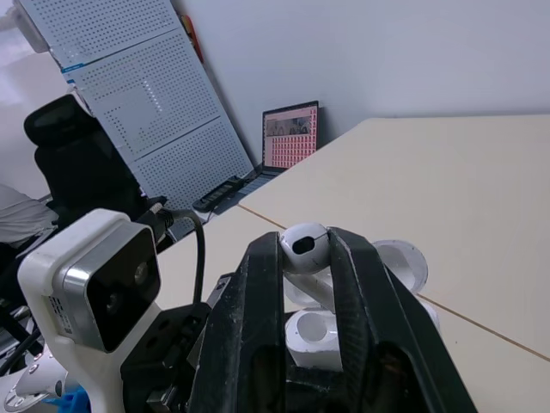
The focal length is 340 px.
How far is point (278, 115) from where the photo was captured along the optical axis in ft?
3.473

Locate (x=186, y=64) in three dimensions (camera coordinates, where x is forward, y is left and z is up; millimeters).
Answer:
(1256, 337, 538)

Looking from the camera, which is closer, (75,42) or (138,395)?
(138,395)

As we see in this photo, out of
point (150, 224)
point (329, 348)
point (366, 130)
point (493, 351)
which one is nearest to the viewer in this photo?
point (329, 348)

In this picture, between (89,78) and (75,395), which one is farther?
(89,78)

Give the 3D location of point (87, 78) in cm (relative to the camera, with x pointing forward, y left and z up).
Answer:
(112.4, 64.2, 43.8)

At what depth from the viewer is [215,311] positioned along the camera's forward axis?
0.068 metres

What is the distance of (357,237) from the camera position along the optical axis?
0.090 metres

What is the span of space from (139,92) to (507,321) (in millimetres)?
1263

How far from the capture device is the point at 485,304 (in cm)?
27.8

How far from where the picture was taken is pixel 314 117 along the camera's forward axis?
36.40 inches

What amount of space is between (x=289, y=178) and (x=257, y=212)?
12.8 cm

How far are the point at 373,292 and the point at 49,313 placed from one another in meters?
0.113

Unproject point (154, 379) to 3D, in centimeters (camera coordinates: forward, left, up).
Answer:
(13.6, 5.0, -7.0)

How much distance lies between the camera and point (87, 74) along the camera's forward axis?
1.122 m

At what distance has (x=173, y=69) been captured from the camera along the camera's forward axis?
4.057 ft

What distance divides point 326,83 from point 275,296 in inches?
34.61

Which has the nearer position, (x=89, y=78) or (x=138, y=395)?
(x=138, y=395)

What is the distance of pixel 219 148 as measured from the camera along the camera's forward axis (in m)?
1.364

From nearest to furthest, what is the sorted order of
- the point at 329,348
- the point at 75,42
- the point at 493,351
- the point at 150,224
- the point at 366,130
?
the point at 329,348
the point at 150,224
the point at 493,351
the point at 366,130
the point at 75,42

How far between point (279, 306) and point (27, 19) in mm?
1429

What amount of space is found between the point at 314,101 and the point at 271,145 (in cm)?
23.9

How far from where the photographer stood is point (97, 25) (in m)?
1.104
